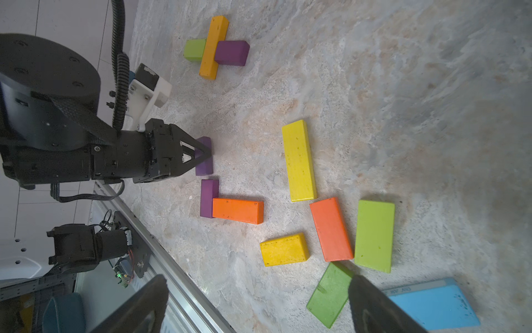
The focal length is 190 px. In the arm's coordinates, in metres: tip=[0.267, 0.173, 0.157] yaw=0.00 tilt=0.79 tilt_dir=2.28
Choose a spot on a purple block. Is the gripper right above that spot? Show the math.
Purple block: pixel (232, 53)
Where the gripper would land: (325, 237)
Offset right in the image ≈ -0.133 m
Offset up in the image ≈ 0.252 m
Image right, in the arm's axes = (cos(yaw), sin(yaw)) = (cos(0.00), sin(0.00)) = (1.000, 0.000)
Image up, in the arm's axes = (-sin(yaw), cos(yaw)) = (0.000, 1.000)
Move = offset right · image right + offset up · image up = -0.133 · (1.000, 0.000) + 0.252 · (0.000, 1.000) = (-0.133, 0.252) m
Goal = tip + move = (0.267, 0.173) + (-0.133, 0.252) = (0.134, 0.425) m
Length of the move = √((-0.133)² + 0.252²) = 0.285 m
Lined up (within 0.02 m)? 0.285 ≥ 0.02, so no
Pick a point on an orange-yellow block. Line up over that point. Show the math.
Orange-yellow block: pixel (214, 47)
Where the gripper would land: (325, 237)
Offset right in the image ≈ -0.173 m
Offset up in the image ≈ 0.279 m
Image right, in the arm's axes = (cos(yaw), sin(yaw)) = (cos(0.00), sin(0.00)) = (1.000, 0.000)
Image up, in the arm's axes = (-sin(yaw), cos(yaw)) = (0.000, 1.000)
Move = offset right · image right + offset up · image up = -0.173 · (1.000, 0.000) + 0.279 · (0.000, 1.000) = (-0.173, 0.279) m
Goal = tip + move = (0.267, 0.173) + (-0.173, 0.279) = (0.094, 0.452) m
Length of the move = √((-0.173)² + 0.279²) = 0.328 m
Already lined up (within 0.02 m)? 0.328 ≥ 0.02, so no
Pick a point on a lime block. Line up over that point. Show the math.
Lime block: pixel (195, 50)
Where the gripper would land: (325, 237)
Offset right in the image ≈ -0.223 m
Offset up in the image ≈ 0.293 m
Image right, in the arm's axes = (cos(yaw), sin(yaw)) = (cos(0.00), sin(0.00)) = (1.000, 0.000)
Image up, in the arm's axes = (-sin(yaw), cos(yaw)) = (0.000, 1.000)
Move = offset right · image right + offset up · image up = -0.223 · (1.000, 0.000) + 0.293 · (0.000, 1.000) = (-0.223, 0.293) m
Goal = tip + move = (0.267, 0.173) + (-0.223, 0.293) = (0.044, 0.466) m
Length of the move = √((-0.223)² + 0.293²) = 0.368 m
Already lined up (within 0.02 m)? 0.368 ≥ 0.02, so no
